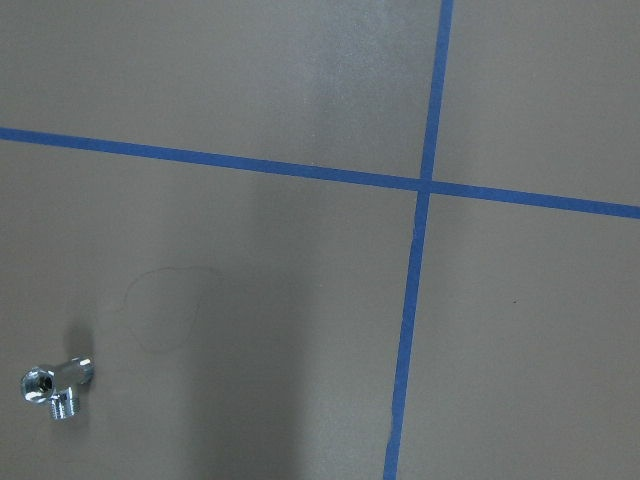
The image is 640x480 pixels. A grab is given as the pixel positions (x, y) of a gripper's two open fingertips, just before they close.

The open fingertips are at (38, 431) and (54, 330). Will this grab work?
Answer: Yes

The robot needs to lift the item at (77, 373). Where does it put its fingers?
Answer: [[22, 400], [101, 370]]

